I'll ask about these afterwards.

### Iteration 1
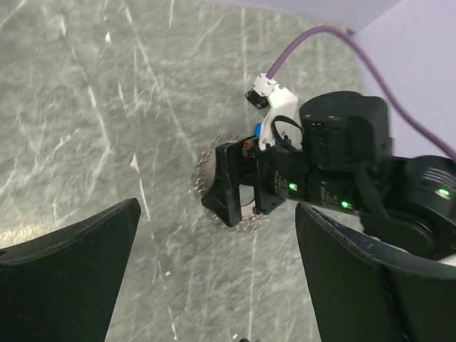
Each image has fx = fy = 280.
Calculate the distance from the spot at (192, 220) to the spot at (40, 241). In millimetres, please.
337
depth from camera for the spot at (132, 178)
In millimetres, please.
393
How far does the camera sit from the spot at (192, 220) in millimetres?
420
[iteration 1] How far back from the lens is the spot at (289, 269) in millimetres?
484
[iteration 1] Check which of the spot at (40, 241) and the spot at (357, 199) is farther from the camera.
spot at (357, 199)

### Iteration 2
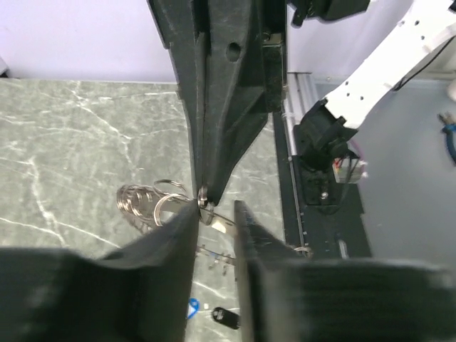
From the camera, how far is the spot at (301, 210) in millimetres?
528
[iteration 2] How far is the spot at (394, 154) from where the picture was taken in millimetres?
607
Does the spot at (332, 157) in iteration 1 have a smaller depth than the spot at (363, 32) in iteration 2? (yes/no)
Yes
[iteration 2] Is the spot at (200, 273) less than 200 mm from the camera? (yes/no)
No
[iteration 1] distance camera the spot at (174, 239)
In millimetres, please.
402
